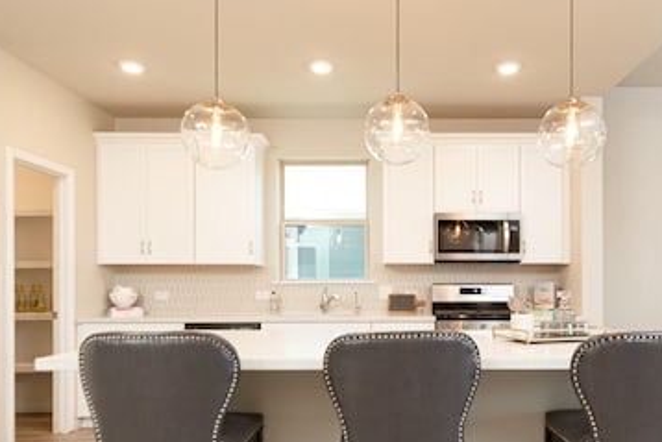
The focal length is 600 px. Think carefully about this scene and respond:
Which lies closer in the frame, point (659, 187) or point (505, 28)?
point (505, 28)

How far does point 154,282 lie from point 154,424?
3.80m

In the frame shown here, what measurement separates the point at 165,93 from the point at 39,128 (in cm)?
94

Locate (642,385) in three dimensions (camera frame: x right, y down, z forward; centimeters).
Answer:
(91, 48, 162)

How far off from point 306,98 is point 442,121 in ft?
4.02

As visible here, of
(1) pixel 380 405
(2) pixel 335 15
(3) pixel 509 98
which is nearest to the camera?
(1) pixel 380 405

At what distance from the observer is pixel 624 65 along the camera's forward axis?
406 cm

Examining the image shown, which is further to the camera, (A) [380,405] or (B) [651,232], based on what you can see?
(B) [651,232]

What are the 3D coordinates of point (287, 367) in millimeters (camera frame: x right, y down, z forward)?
(-138, 481, 1946)

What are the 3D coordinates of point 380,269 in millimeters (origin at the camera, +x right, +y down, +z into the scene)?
(445, 437, 5291)

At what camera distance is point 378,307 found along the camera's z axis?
17.2 ft

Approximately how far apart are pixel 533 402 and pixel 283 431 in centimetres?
101

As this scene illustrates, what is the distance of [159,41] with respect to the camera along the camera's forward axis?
3.98 m

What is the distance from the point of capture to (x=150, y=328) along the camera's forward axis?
4.87 m

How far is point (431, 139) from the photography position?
199 inches

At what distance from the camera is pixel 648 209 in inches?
198

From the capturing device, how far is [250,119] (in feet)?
18.3

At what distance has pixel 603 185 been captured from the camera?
16.6 feet

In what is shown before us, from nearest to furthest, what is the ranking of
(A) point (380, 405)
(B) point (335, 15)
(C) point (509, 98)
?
(A) point (380, 405) → (B) point (335, 15) → (C) point (509, 98)

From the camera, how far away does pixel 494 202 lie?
4.94 m

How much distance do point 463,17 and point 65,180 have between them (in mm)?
3221

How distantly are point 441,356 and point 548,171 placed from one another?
3.63 meters
